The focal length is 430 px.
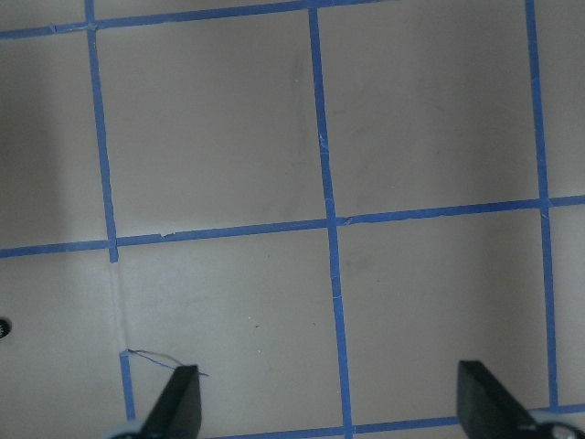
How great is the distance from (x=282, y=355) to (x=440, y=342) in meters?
0.179

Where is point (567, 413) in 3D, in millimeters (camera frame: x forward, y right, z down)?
(487, 315, 225)

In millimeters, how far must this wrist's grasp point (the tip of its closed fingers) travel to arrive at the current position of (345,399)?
360

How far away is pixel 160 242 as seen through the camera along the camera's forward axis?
18.72 inches

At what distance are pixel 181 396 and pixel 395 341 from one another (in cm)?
39.7

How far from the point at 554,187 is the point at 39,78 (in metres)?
0.582

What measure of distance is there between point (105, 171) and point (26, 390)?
0.268 metres

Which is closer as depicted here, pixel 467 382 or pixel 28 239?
pixel 467 382

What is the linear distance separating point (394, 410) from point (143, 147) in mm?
409

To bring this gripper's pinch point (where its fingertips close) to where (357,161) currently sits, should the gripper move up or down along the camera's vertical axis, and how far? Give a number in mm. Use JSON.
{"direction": "up", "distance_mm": 122}

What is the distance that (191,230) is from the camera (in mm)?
475

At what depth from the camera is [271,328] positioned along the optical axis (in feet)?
1.578

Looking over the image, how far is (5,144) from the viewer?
0.469 m

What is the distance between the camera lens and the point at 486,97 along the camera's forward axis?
46.7cm

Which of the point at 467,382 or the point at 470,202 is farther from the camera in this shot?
the point at 470,202

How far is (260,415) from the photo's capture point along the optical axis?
1.597 feet

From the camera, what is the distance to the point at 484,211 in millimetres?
474

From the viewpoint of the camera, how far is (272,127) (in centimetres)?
46.8

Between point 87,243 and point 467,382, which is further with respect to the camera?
point 87,243

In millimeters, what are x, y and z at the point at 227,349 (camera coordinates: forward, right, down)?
(482, -76, 148)

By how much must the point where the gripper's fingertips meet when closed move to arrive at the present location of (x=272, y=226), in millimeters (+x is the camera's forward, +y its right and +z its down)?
(314, -36, -50)

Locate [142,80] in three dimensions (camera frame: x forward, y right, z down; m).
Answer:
(0.465, -0.167, -0.153)

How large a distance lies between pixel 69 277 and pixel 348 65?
39.1 cm

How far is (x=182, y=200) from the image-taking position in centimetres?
47.3

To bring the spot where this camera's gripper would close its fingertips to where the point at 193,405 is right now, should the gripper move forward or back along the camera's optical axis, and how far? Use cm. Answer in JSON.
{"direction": "back", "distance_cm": 2.3}
